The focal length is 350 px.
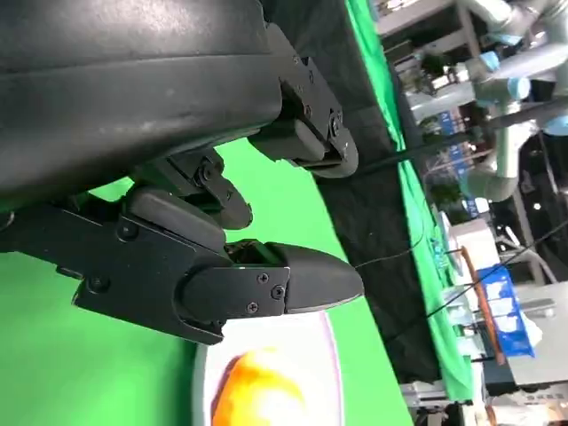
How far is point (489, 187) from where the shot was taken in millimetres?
1445

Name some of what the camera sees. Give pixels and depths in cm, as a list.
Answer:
- plate [334,354]: 34.4 cm

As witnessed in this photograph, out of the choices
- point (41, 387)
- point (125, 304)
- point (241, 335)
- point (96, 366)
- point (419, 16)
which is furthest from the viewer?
point (419, 16)

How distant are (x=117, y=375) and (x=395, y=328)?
87.0 centimetres

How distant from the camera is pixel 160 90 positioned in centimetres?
6.2

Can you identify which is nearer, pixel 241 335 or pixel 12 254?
pixel 12 254

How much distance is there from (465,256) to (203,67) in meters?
1.239

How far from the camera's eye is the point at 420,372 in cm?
92.7

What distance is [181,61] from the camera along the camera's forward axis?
2.54 inches

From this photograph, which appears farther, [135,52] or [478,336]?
[478,336]

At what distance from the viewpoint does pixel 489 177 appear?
1440mm

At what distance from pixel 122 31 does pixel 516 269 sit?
5.799 m

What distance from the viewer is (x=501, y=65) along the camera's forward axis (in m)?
1.304

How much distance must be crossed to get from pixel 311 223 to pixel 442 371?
68.6 cm

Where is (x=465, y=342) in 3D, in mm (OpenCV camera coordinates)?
(472, 343, 927)

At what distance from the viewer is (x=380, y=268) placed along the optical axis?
2.927 ft

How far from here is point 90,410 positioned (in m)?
0.151

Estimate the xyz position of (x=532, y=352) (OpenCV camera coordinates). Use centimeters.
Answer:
(62.0, 35.4, 88.0)
